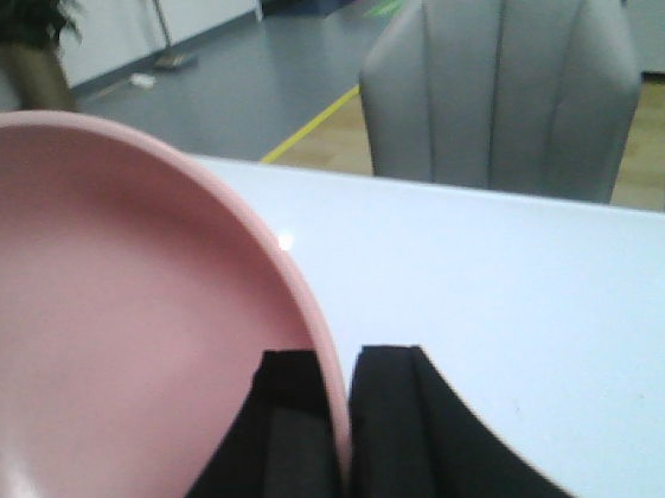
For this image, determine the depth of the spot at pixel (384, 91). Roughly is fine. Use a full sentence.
The camera's distance to the spot at pixel (384, 91) comes out to 109 centimetres.
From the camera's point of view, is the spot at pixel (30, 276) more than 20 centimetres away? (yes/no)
no
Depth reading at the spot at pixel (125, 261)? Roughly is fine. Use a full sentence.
The distance between the lens and the spot at pixel (125, 261) is 16 centimetres.
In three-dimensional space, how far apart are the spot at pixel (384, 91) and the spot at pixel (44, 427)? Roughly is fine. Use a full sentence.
The real-world distance between the spot at pixel (384, 91) and the spot at pixel (44, 427) is approximately 101 centimetres.
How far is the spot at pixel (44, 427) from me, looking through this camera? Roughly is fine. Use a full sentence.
The range from the camera to the spot at pixel (44, 427) is 16 centimetres.
